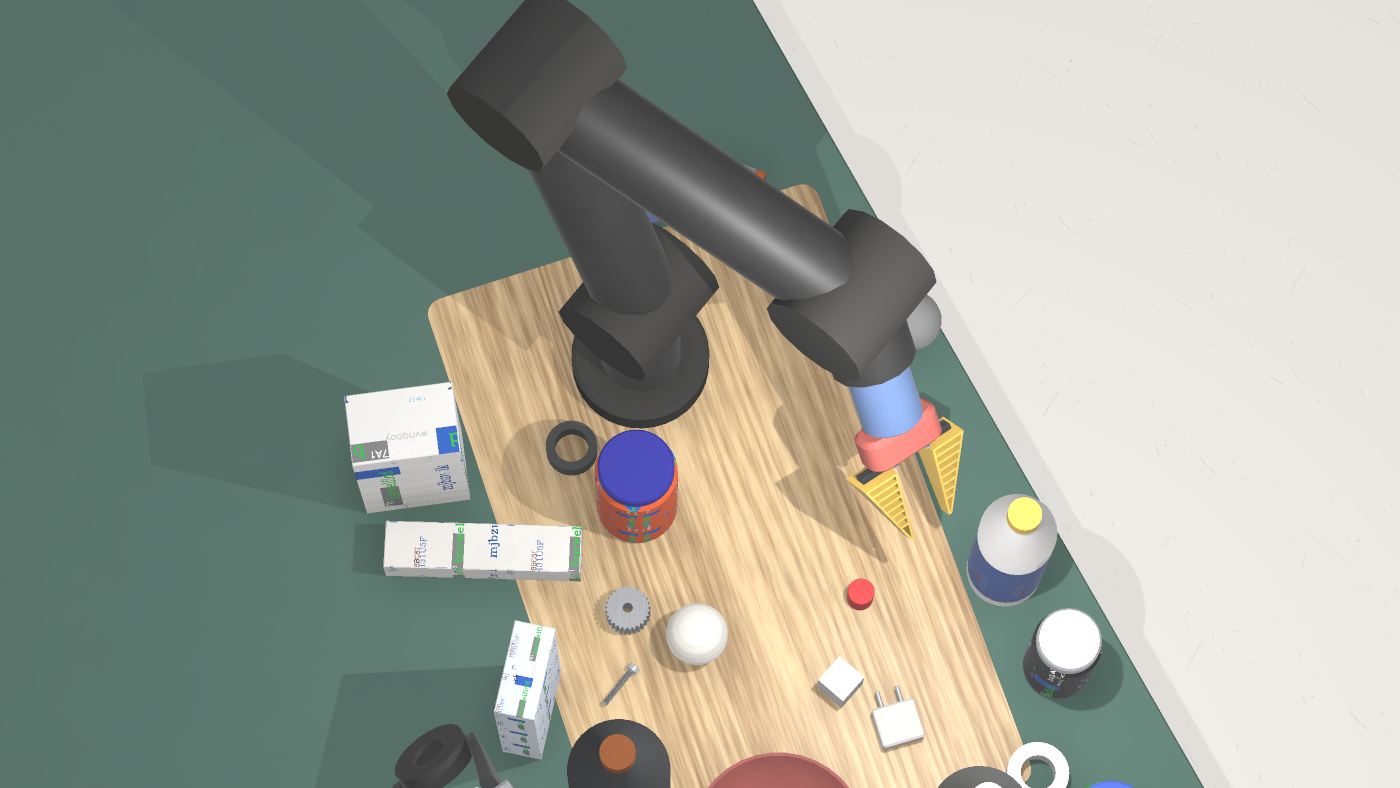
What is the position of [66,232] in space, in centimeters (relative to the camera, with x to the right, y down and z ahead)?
(-60.7, -15.5, 335.4)

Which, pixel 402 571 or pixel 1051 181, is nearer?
pixel 402 571

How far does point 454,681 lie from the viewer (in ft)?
10.595

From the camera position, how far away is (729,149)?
11.106 feet

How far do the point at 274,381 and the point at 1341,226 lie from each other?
1.409 m

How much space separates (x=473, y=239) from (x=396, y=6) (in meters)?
0.254

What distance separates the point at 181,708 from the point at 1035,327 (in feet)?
4.139

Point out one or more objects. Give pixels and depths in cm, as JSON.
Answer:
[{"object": "bottle", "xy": [1011, 549], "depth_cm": 310.4}, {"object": "box", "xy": [527, 689], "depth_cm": 304.6}]

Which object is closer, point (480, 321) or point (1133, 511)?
point (480, 321)

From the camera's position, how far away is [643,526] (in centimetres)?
320.7

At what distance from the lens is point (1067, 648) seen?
123.19 inches

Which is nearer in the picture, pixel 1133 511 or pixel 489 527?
pixel 489 527

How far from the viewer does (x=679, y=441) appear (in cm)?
329.8

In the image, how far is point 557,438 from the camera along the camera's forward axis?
3.286 metres

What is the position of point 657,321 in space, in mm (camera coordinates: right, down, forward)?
(-38, -64, 3093)

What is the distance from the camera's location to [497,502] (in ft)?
10.759

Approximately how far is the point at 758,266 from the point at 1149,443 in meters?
1.235

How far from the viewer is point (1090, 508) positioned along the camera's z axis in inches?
157.40
